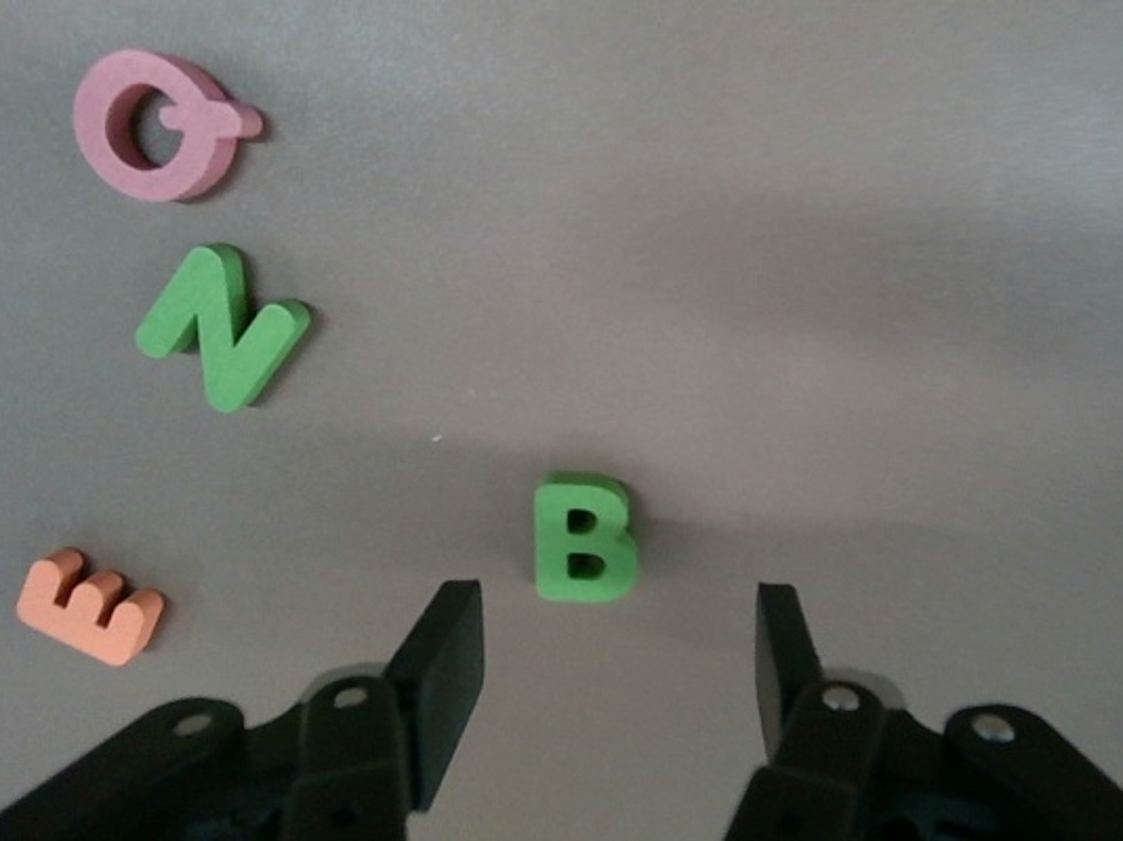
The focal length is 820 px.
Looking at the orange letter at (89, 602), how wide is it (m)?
About 0.022 meters
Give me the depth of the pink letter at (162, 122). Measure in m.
About 0.179 meters
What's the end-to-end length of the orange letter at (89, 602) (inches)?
About 1.4 inches
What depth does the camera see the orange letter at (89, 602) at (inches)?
About 8.2 inches
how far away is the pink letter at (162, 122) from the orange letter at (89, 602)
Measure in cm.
About 12.4 centimeters
